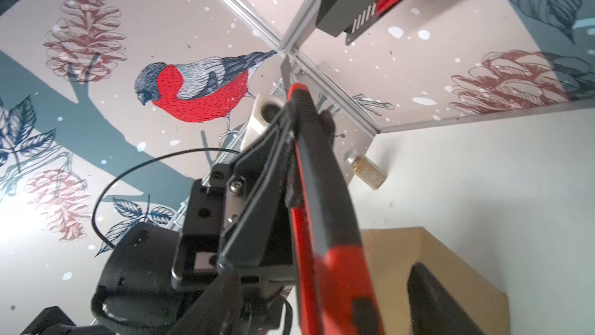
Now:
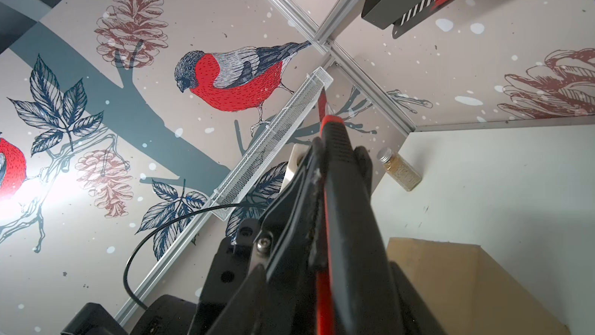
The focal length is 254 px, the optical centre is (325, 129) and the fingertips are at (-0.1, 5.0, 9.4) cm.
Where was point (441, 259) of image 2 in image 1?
[392, 244]
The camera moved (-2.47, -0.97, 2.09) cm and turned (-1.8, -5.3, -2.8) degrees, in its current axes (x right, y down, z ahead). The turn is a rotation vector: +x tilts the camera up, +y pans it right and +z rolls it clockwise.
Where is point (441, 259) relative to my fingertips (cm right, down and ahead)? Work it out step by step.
Same point in image 1: (392, 244)
Lens distortion: small
Without the rotation = (392, 244) rotated by (1.8, 5.3, 2.8) degrees = (411, 241)
Disparity in x = 411 - 441 = -30 px
Pixels from centre = 411 - 325 = 86 px
Depth = (focal length · move right - pixels from centre · move ahead) / disparity = (254 · (-2.47) - 86 · 2.09) / (-30) = (-627.38 - 179.74) / (-30) = -807.12 / (-30) = 26.9 cm
Right of the camera ≈ 12.3 cm
Down from the camera ≈ 12.9 cm
From the fingertips = (right, down, depth) - fingertips = (12.3, 12.9, 26.9) - (-0.1, 5.0, 9.4) = (12.4, 7.9, 17.5) cm
Between the fingers? no
